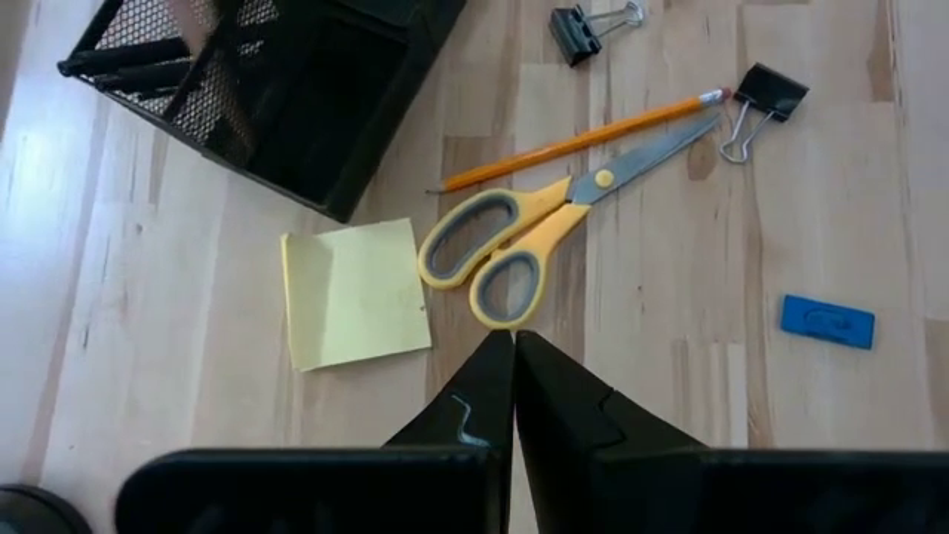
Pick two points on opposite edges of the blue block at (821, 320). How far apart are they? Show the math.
Actual size ≈ 4.6 cm
Endpoints: (784, 312), (872, 332)
Size in the image = √((872 - 784)² + (332 - 312)²) = 90 px
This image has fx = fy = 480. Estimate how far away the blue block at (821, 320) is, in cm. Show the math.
Distance = focal length · actual size / size in the image = 480 · 4.6 / 90 = 24.5 cm
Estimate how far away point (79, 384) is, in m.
0.283
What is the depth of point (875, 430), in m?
0.249
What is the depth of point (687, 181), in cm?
27.7
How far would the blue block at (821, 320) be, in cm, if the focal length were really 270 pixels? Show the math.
Distance = focal length · actual size / size in the image = 270 · 4.6 / 90 = 13.8 cm
